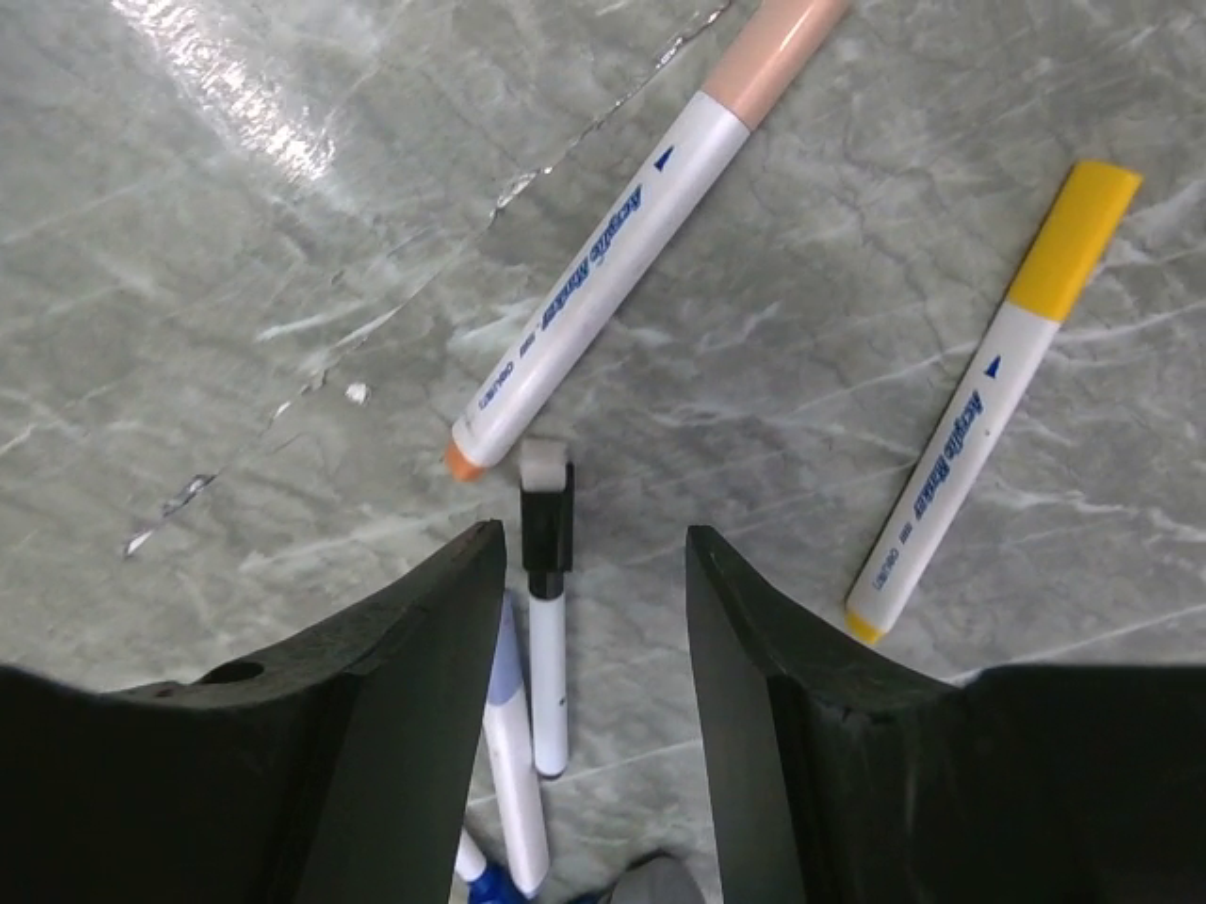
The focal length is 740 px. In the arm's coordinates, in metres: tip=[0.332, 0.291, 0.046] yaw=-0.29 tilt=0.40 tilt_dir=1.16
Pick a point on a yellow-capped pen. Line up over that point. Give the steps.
Yellow-capped pen: at (1099, 189)
Going straight down, the gripper lands at: (589, 466)
Error right in the picture ≈ 0.101 m
Error up in the picture ≈ 0.065 m
Picture right, in the arm's axes = (cos(yaw), sin(yaw)) = (cos(-0.29), sin(-0.29)) = (0.958, -0.286)
Picture up, in the arm's axes = (-sin(yaw), cos(yaw)) = (0.286, 0.958)
Move = error right × picture right + error up × picture up = 0.101 × (0.958, -0.286) + 0.065 × (0.286, 0.958) = (0.115, 0.033) m
New position = tip + move = (0.332, 0.291) + (0.115, 0.033) = (0.447, 0.324) m
Distance to move = √(0.115² + 0.033²) = 0.120 m
Lined up before moving (within 0.02 m)? 0.120 ≥ 0.02, so no
